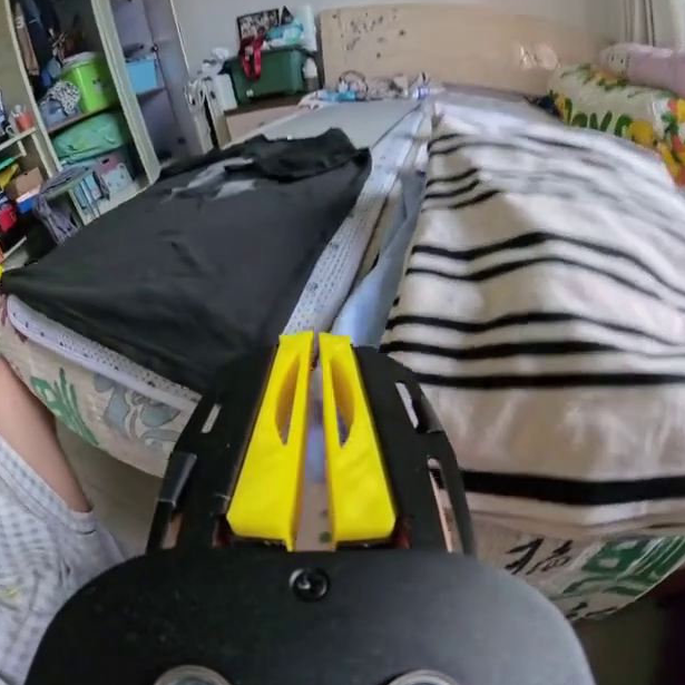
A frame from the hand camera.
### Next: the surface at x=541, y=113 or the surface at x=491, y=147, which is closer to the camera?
The surface at x=491, y=147

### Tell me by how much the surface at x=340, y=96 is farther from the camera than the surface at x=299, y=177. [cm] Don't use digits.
One hundred five centimetres

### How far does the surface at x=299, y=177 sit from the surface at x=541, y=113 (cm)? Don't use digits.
One hundred seventy centimetres

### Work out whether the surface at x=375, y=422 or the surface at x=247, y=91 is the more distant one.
The surface at x=247, y=91

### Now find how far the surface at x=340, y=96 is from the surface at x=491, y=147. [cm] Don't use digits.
One hundred eighty-three centimetres

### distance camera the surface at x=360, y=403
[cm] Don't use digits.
Nine centimetres

